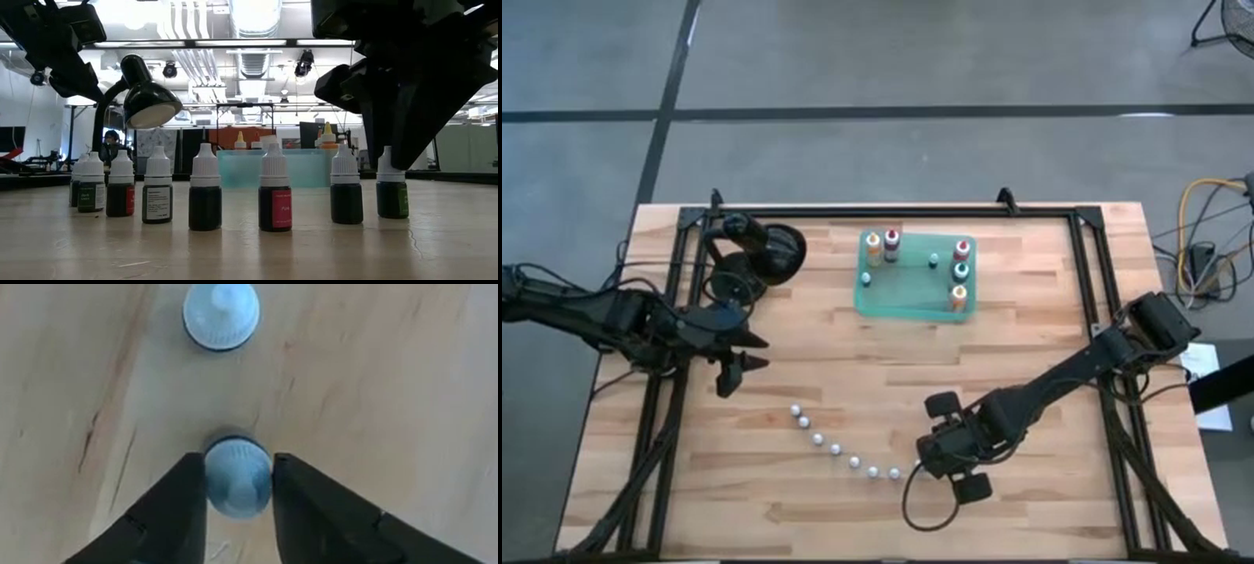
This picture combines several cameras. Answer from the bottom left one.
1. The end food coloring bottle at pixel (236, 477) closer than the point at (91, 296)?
Yes.
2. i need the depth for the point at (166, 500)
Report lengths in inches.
Close to 3.1 inches.
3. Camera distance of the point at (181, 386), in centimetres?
I'd estimate 13.8 centimetres.
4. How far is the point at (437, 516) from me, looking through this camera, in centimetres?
That's 14.7 centimetres.
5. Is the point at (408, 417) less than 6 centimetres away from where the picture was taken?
No.
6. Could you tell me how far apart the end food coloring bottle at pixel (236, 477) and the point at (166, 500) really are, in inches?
They're about 1.1 inches apart.
